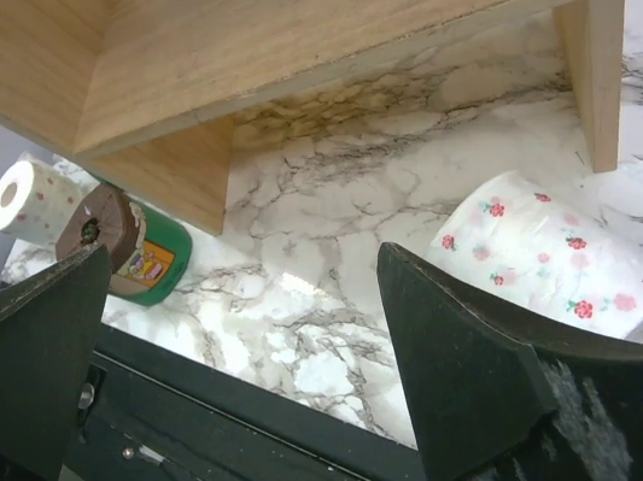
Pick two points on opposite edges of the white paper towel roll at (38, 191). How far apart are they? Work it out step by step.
Physical size ≈ 10.8 cm
Edges: (13, 235), (53, 168)
Size in the image = √((53 - 13)² + (235 - 168)²) = 78 px
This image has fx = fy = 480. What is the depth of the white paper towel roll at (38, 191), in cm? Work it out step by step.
Distance from the camera = focal length × physical size / size in the image = 480 × 10.8 / 78 = 66.5 cm
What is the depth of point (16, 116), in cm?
36.7
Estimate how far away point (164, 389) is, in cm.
52.3
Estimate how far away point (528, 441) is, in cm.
6.8
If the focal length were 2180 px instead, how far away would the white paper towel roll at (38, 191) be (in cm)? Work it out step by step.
Distance from the camera = focal length × physical size / size in the image = 2180 × 10.8 / 78 = 301.8 cm
